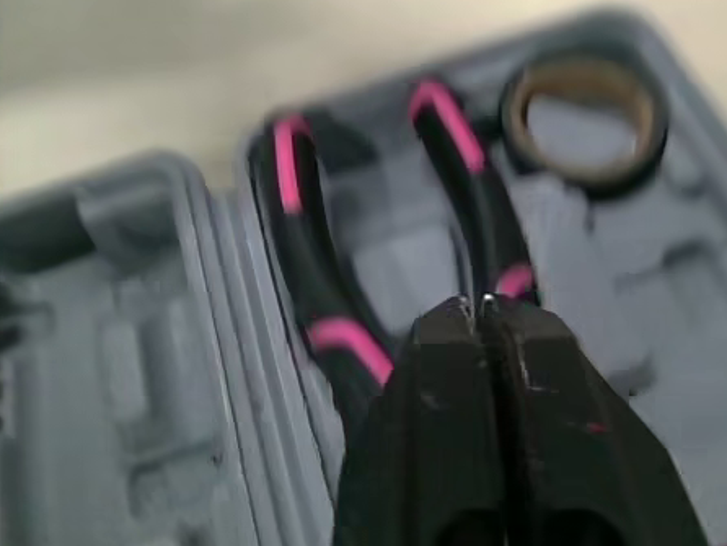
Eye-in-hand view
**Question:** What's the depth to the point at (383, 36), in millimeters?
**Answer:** 206 millimeters.

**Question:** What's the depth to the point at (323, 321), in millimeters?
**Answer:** 146 millimeters.

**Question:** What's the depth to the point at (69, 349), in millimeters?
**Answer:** 172 millimeters.

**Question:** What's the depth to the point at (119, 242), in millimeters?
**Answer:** 181 millimeters.

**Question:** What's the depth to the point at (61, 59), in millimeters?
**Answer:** 228 millimeters.

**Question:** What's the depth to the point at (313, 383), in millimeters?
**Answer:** 147 millimeters.

